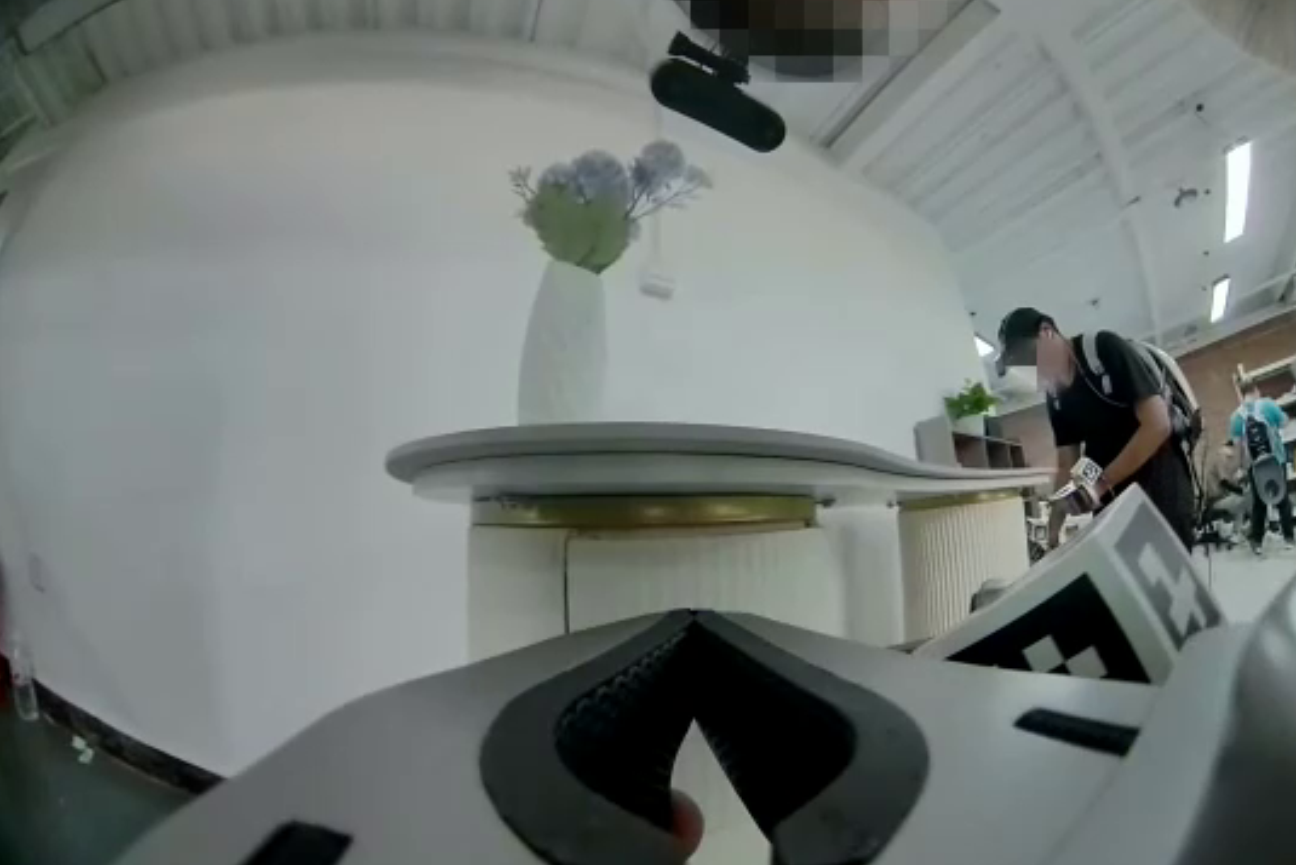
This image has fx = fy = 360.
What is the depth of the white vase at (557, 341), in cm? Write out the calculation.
Physical span: about 6.4 cm
Edge pixels: (526, 341), (604, 341)
Apparent span = 604 - 526 = 78 px
Depth = focal length * physical span / apparent span = 360 * 6.4 / 78 = 29.5 cm
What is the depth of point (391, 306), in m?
0.644
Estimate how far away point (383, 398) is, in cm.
60.7
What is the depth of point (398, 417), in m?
0.614
